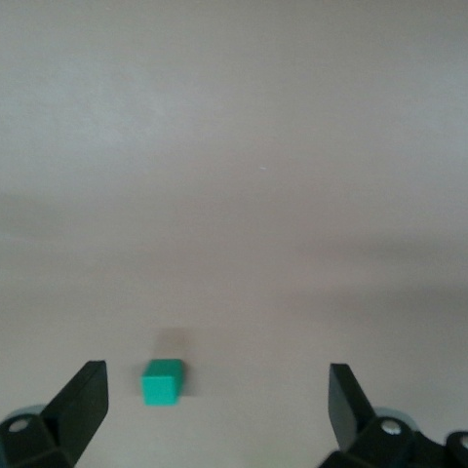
**Question:** What move in the plane at right angles to the fingers makes the tool tip face the blue block head-on?
**Answer:** 10.8 centimetres to the left / 18.7 centimetres down

**Question:** What advance is still needed to bring the fingertips level with the blue block?
**Answer:** Roughly 36.4 centimetres

